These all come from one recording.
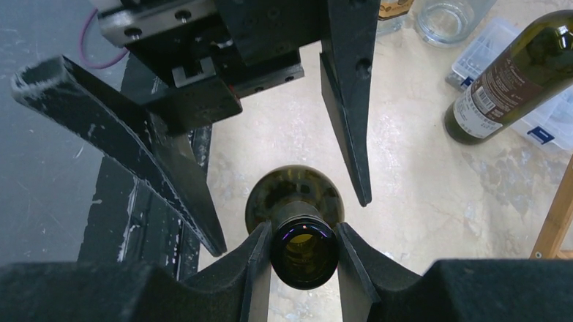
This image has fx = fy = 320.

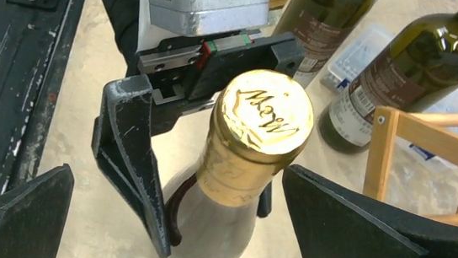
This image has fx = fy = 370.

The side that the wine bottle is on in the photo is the right.
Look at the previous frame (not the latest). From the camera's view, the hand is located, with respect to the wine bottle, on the left.
